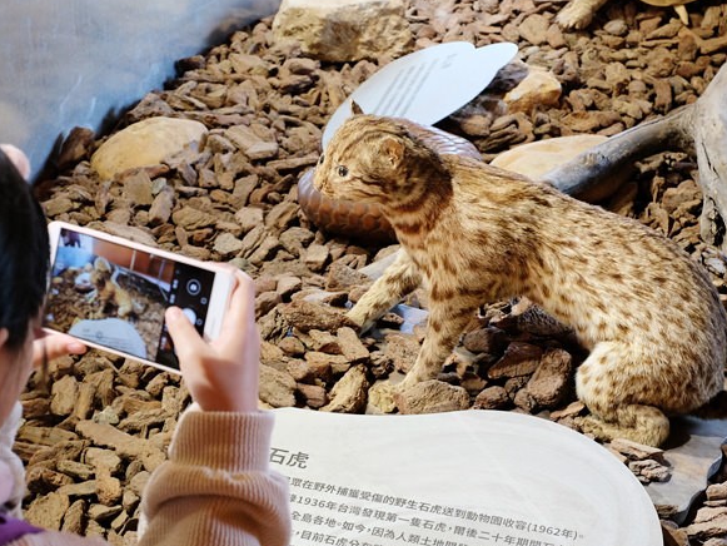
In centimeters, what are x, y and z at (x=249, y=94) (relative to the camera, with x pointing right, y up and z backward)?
(-56, 87, -551)

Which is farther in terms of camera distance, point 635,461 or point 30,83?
point 30,83

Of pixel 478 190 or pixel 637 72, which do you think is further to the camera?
pixel 637 72

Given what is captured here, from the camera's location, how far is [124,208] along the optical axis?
4.60 meters

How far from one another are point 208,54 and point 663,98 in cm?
231

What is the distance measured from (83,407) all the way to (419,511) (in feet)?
3.93

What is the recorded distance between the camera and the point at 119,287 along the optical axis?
1983mm

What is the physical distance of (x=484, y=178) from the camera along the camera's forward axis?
3569 millimetres

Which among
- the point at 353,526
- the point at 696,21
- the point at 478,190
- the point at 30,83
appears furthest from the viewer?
the point at 696,21

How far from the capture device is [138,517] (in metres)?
3.18

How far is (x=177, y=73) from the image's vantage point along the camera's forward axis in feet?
19.1

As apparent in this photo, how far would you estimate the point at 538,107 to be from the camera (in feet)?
17.6

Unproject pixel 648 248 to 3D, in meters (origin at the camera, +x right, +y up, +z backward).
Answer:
(0.84, 0.07, -3.42)

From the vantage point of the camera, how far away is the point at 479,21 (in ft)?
20.1

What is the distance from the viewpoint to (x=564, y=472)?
3.14 metres

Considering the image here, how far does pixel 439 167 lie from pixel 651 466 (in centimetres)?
108

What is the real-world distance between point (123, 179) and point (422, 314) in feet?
5.01

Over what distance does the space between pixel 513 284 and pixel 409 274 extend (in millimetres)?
408

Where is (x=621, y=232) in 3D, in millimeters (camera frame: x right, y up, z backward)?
(764, 121, -3451)

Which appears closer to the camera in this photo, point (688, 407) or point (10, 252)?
point (10, 252)

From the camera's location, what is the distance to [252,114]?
5.34m

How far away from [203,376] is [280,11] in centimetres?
457

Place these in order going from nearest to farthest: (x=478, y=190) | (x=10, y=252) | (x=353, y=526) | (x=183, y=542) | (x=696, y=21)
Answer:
1. (x=10, y=252)
2. (x=183, y=542)
3. (x=353, y=526)
4. (x=478, y=190)
5. (x=696, y=21)
